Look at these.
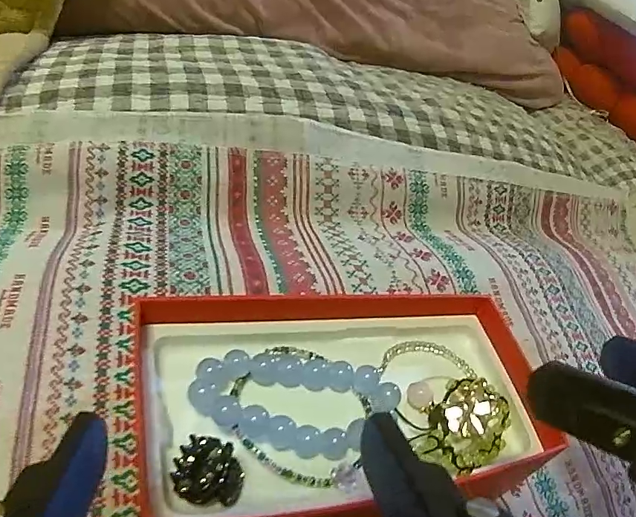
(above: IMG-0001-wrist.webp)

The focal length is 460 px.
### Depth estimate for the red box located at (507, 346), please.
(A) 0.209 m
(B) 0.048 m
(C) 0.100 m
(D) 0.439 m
(A) 0.209 m

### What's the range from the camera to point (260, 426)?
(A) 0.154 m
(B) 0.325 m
(A) 0.154 m

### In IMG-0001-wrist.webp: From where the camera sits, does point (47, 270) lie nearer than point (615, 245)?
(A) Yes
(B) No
(A) Yes

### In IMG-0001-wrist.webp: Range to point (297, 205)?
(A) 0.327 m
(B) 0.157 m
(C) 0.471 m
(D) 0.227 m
(A) 0.327 m

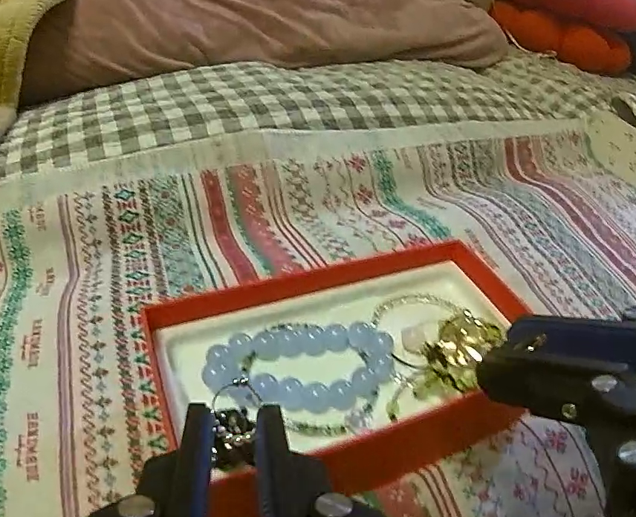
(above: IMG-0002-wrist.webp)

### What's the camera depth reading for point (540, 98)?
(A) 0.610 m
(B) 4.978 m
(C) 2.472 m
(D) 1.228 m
(A) 0.610 m

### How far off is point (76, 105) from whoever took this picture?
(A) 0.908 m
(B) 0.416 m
(B) 0.416 m

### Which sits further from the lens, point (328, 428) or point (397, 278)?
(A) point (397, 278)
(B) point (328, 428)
(A) point (397, 278)

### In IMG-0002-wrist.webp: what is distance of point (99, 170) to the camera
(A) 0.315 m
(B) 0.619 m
(A) 0.315 m

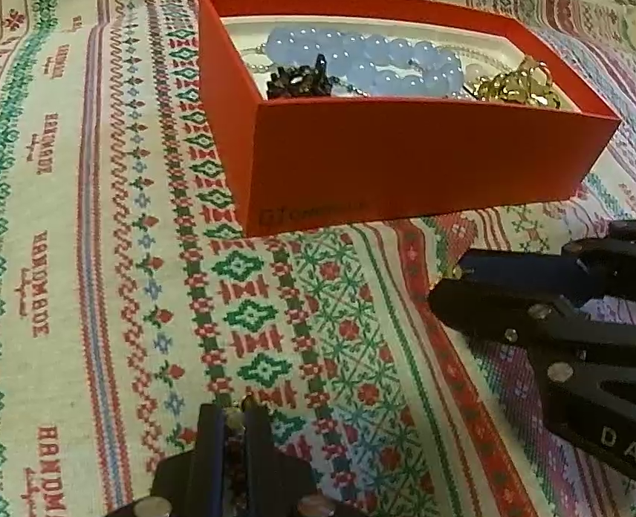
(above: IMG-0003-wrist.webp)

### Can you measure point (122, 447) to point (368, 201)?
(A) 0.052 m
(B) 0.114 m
(B) 0.114 m

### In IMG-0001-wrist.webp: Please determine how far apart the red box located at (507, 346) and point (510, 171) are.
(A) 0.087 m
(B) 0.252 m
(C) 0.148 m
(B) 0.252 m

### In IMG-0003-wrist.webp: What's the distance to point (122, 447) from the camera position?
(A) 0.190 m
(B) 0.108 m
(B) 0.108 m

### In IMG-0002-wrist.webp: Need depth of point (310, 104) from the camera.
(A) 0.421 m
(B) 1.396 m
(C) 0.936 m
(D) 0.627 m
(A) 0.421 m

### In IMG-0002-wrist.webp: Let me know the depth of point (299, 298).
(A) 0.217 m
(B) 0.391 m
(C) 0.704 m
(A) 0.217 m

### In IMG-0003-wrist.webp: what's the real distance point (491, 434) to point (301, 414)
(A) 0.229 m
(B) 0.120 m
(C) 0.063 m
(C) 0.063 m

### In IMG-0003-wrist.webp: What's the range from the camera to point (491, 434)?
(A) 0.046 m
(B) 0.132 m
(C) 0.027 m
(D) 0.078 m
(B) 0.132 m

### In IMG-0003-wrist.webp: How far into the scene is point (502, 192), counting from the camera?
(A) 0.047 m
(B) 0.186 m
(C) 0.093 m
(B) 0.186 m

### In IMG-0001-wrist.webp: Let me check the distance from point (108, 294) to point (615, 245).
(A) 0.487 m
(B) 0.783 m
(A) 0.487 m

